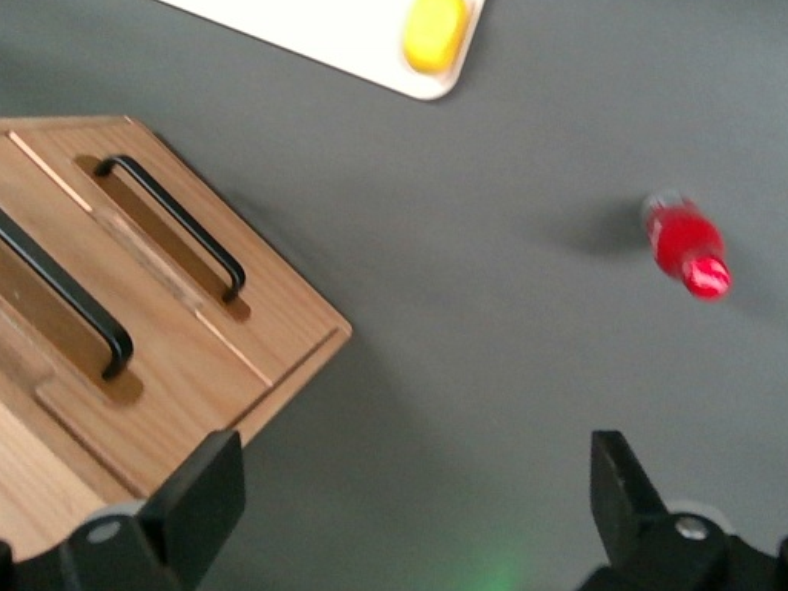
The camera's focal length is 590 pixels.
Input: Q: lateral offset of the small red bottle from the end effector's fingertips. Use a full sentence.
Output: For the fingers to line up with the small red bottle, the hand should shift 17.6 cm right.
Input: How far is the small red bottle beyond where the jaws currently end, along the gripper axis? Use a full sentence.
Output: For the fingertips to be even with the small red bottle, the arm must advance 26.3 cm.
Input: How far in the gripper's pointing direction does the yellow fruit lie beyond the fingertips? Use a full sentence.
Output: Projected onto the approach axis, the distance from the fingertips to the yellow fruit comes to 38.8 cm.
